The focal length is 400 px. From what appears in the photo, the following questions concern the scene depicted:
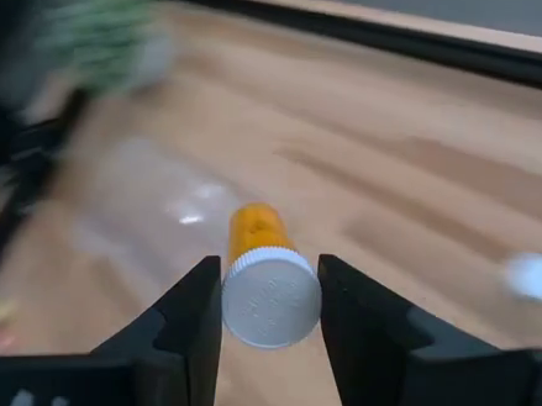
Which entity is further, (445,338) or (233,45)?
(233,45)

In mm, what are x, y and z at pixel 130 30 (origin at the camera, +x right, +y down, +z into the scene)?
(-183, -224, 502)

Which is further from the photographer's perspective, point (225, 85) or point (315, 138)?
point (225, 85)

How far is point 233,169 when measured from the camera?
1.546 ft

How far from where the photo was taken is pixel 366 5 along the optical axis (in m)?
0.448

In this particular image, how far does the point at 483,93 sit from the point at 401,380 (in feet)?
1.195

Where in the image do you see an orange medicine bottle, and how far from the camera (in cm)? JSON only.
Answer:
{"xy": [259, 272], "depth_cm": 9.4}

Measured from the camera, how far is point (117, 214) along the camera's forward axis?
55.1cm

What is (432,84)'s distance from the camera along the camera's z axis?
38.7 centimetres

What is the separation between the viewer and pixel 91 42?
1.625 feet

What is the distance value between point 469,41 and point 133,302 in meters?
0.459

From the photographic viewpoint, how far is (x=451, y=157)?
1.181ft

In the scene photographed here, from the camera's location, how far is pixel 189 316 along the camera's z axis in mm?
69

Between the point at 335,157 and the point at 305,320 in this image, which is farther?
the point at 335,157

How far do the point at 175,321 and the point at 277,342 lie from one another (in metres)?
0.039

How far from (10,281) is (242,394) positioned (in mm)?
486

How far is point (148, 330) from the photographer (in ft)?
0.210

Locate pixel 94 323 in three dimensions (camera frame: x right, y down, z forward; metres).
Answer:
(-0.234, 0.160, 0.509)
